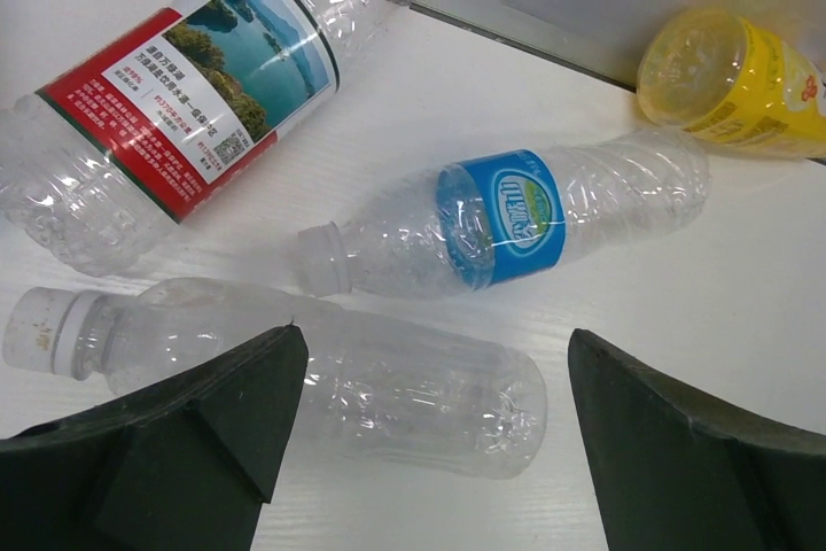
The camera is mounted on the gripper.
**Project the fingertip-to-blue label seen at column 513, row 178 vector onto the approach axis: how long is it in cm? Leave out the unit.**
9.9

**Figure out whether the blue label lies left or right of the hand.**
right

